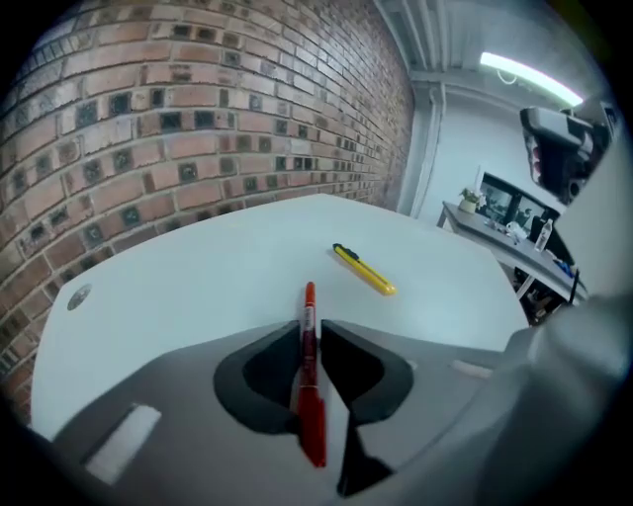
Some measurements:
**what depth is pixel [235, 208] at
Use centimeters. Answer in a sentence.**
It's about 40.3 centimeters away.

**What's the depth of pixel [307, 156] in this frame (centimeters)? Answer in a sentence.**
Its depth is about 52.8 centimeters.

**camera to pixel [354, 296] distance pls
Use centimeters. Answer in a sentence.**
I'd say 14.3 centimeters.

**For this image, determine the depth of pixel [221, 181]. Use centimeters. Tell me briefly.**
About 33.7 centimeters.

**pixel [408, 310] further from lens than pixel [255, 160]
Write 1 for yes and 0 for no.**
0

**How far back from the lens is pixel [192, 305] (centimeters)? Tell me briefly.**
Close to 11.9 centimeters.

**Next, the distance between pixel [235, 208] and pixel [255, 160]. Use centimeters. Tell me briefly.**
About 15.2 centimeters.

